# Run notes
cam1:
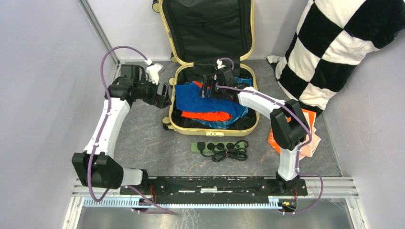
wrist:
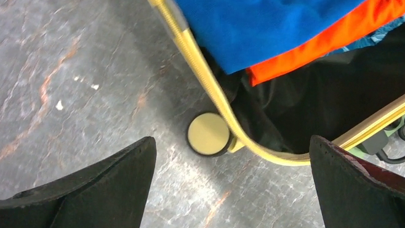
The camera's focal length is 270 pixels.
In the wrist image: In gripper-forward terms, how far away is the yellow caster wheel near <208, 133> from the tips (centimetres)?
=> 8.7
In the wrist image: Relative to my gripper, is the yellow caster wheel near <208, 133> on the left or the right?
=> left
